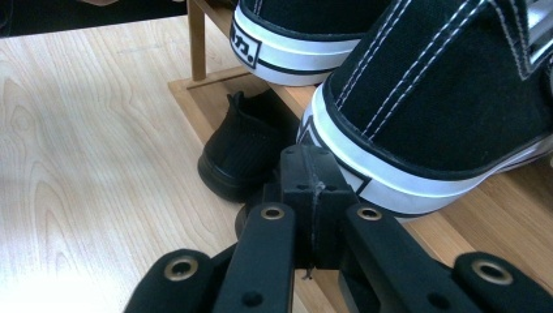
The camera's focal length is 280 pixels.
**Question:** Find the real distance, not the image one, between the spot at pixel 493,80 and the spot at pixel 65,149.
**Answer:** ~400mm.

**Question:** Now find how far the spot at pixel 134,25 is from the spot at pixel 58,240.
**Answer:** ~389mm.

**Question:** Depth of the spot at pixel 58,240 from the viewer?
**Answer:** ~272mm.

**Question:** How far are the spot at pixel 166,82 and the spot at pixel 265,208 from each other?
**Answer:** ~409mm.

